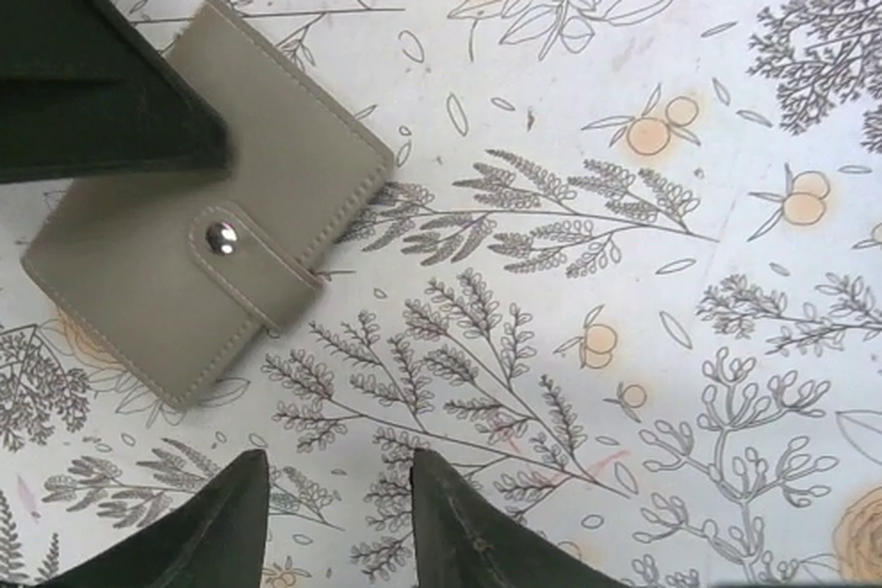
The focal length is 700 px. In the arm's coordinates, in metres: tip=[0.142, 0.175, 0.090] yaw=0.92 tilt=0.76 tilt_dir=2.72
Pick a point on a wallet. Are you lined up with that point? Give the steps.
Wallet: pixel (171, 264)
Spot straight below the gripper: (392, 408)
Gap right in the image ≈ -0.068 m
Gap up in the image ≈ 0.046 m
Image right, in the arm's axes = (cos(yaw), sin(yaw)) = (cos(0.92), sin(0.92)) = (0.606, 0.796)
Image up, in the arm's axes = (-sin(yaw), cos(yaw)) = (-0.796, 0.606)
Move = gap right · image right + gap up · image up = -0.068 · (0.606, 0.796) + 0.046 · (-0.796, 0.606) = (-0.078, -0.026) m
Target = tip + move = (0.142, 0.175) + (-0.078, -0.026) = (0.064, 0.149) m
Length of the move = √((-0.078)² + (-0.026)²) = 0.082 m
Lined up (within 0.02 m)? 0.082 ≥ 0.02, so no
